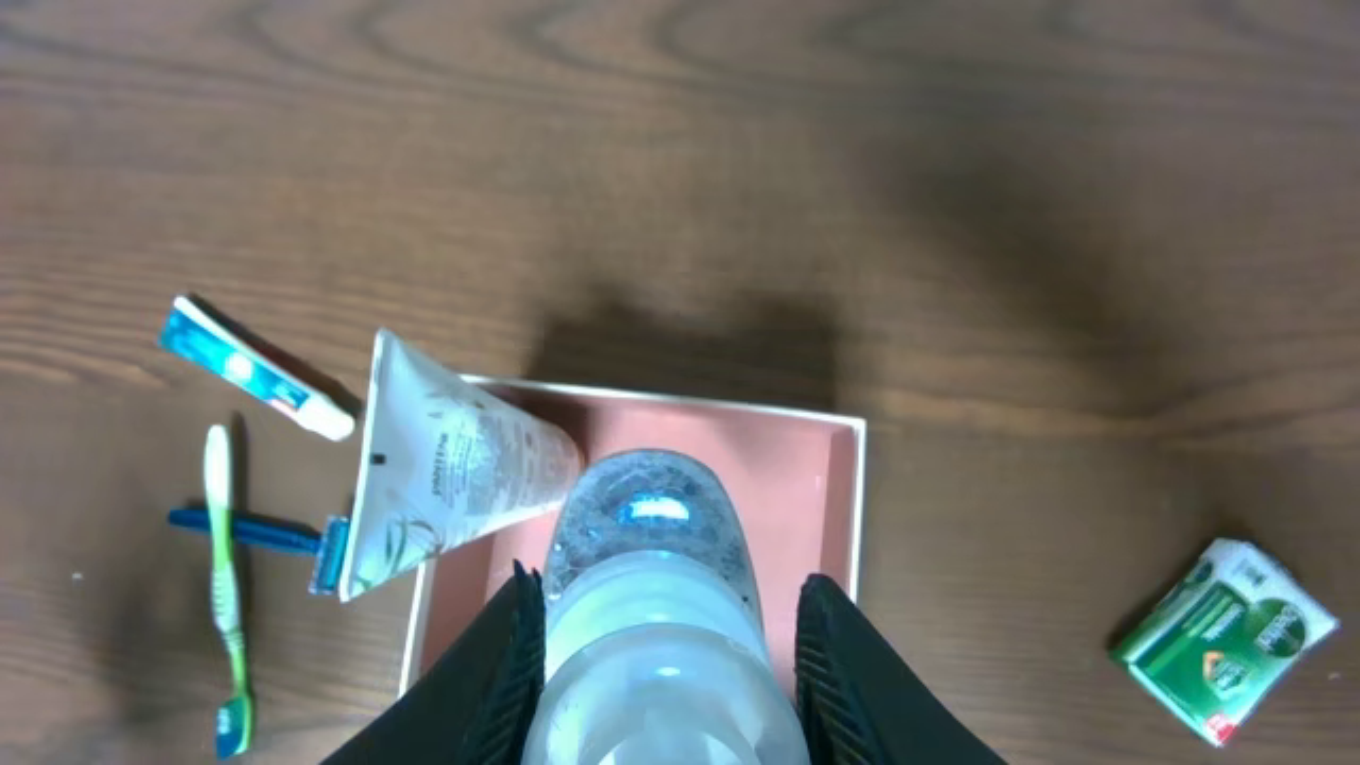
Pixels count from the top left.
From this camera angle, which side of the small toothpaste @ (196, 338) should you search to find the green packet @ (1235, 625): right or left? right
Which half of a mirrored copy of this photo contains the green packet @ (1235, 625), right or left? left
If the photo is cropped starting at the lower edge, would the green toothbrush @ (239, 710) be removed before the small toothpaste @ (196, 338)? yes
